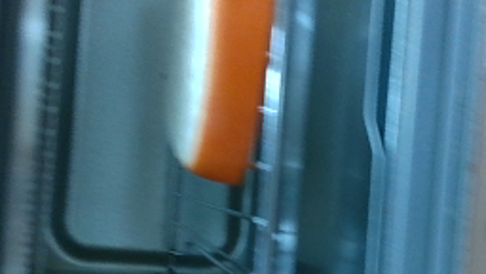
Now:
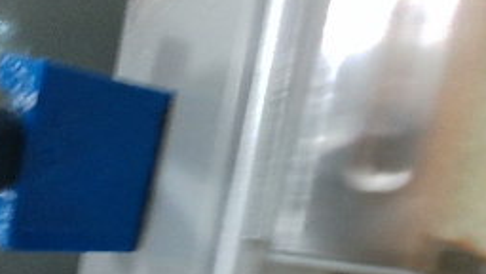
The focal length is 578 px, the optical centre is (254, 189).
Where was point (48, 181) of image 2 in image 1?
out of view
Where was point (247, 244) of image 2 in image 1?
out of view
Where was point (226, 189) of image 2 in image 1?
out of view
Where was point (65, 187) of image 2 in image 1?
out of view
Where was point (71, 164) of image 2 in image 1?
out of view
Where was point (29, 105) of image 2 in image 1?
out of view
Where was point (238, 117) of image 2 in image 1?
out of view
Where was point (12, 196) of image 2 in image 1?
out of view
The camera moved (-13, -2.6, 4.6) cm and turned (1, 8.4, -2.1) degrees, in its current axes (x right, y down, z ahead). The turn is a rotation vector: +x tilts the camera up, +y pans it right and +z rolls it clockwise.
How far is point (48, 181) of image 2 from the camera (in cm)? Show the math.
In image 1: out of view, so can't triangulate
Estimated depth ≈ 15.6 cm
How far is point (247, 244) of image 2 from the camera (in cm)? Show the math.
In image 1: out of view, so can't triangulate
Estimated depth ≈ 12.3 cm
